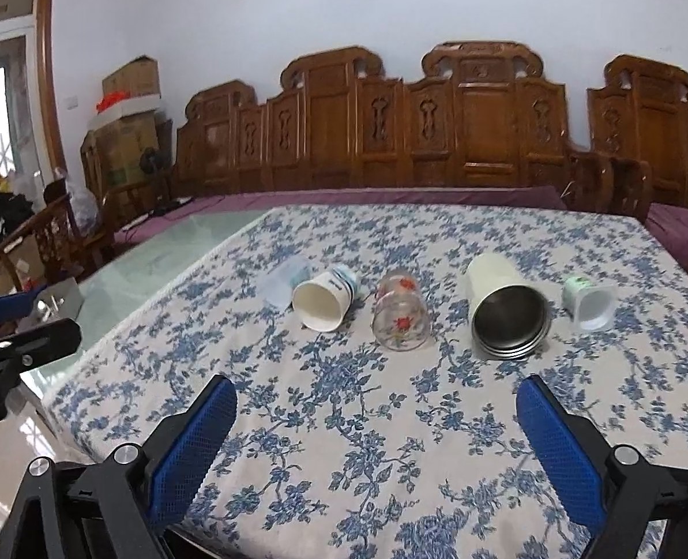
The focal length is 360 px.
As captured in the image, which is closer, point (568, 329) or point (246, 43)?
point (568, 329)

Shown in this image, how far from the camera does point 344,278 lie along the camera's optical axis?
476mm

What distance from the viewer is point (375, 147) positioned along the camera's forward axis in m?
1.50

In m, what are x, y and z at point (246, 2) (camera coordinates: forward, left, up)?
(1.454, 0.575, 1.505)

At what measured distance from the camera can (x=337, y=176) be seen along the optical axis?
5.225 feet

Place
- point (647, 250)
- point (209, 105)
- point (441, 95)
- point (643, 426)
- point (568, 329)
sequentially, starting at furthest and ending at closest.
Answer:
point (209, 105), point (441, 95), point (647, 250), point (568, 329), point (643, 426)

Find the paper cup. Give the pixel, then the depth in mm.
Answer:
[324,296], 439 mm

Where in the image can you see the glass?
[400, 310]

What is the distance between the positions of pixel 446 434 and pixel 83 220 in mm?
2048

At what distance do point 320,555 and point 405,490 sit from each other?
0.285ft

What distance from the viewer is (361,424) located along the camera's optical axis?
0.32m

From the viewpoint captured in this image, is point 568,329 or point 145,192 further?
point 145,192

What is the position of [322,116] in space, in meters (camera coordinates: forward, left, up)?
(1.557, 0.115, 0.767)

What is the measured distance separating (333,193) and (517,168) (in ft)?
2.58

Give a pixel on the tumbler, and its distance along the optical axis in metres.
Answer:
(506, 306), 0.367 metres

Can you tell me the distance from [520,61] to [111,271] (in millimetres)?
1652

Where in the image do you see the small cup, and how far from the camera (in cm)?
(587, 301), 35.2 cm

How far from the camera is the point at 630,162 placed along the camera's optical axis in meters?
0.71

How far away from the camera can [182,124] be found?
76.74 inches

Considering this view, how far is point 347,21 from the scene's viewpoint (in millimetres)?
1352

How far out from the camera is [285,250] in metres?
0.72
